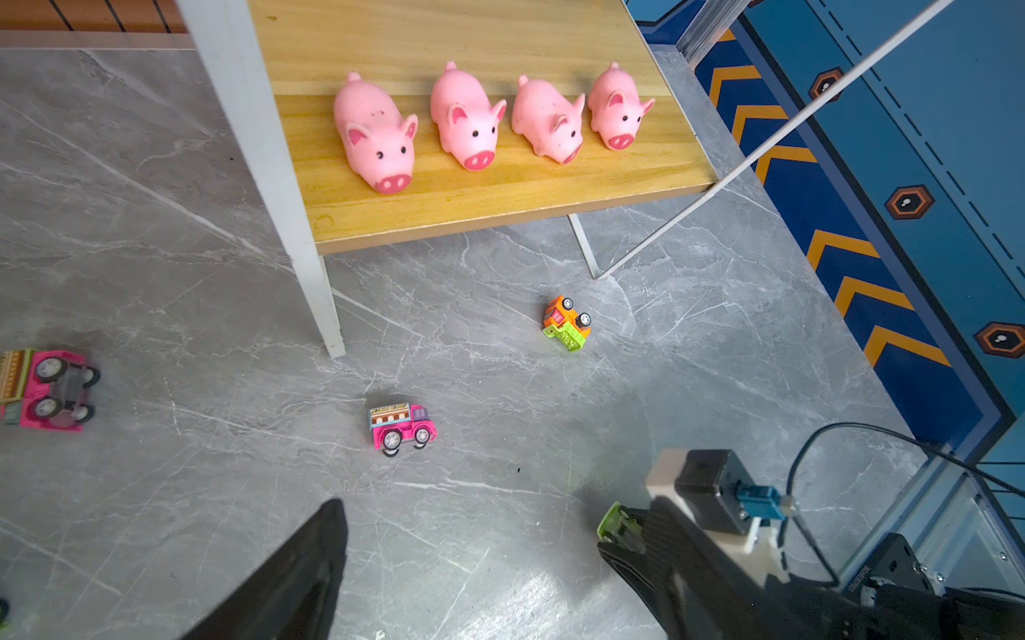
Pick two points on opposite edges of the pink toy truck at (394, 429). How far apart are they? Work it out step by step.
Actual size ~ 4.3 cm
Endpoints: (373, 435), (431, 421)
Apparent size = sqrt((431 - 373)**2 + (435 - 421)**2) = 60 px
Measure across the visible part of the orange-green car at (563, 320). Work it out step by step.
Actual size ~ 4.7 cm
Endpoints: (546, 309), (587, 336)
Apparent size = sqrt((587 - 546)**2 + (336 - 309)**2) = 49 px
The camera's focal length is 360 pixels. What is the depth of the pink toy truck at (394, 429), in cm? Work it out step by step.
Depth = focal length * actual size / apparent size = 360 * 4.3 / 60 = 25.8 cm
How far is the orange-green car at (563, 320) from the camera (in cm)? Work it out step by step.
Depth = focal length * actual size / apparent size = 360 * 4.7 / 49 = 34.5 cm
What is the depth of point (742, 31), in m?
0.62
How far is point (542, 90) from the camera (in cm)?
20.2
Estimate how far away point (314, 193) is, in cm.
16.6
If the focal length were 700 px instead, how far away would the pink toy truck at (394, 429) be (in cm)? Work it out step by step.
Depth = focal length * actual size / apparent size = 700 * 4.3 / 60 = 50.2 cm
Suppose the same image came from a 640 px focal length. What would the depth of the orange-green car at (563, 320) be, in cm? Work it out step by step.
Depth = focal length * actual size / apparent size = 640 * 4.7 / 49 = 61.4 cm
